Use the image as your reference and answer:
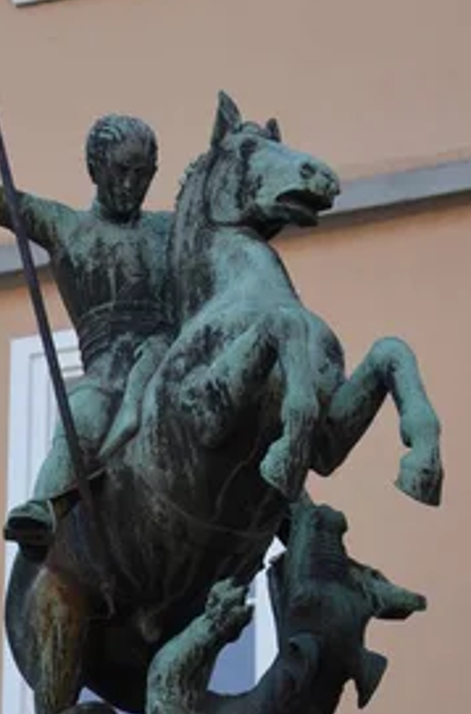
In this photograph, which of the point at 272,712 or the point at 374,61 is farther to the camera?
the point at 374,61

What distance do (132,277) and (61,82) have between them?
20.8ft

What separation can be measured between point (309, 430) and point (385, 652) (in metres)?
5.60

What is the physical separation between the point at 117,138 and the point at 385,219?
548 cm

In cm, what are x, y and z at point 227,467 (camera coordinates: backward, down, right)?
(-894, 22, -2)

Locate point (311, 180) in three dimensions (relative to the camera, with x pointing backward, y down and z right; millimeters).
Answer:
(-9143, -354, 153)

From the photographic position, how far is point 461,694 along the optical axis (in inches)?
556

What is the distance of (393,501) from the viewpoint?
47.7ft

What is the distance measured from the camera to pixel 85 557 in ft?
30.0

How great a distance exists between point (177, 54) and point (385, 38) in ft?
2.49

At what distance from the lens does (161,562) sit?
357 inches

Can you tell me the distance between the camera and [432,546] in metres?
14.4

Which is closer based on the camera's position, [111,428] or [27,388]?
[111,428]

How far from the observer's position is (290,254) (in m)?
15.2

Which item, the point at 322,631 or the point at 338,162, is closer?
the point at 322,631

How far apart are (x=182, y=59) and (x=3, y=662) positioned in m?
2.24

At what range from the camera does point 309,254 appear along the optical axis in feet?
49.7

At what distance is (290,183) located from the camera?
911 centimetres

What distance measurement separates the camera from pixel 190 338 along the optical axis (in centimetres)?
903

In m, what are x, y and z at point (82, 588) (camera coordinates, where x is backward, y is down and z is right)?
(-9.13, 0.47, -0.31)

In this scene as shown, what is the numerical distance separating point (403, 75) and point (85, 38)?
1.22m
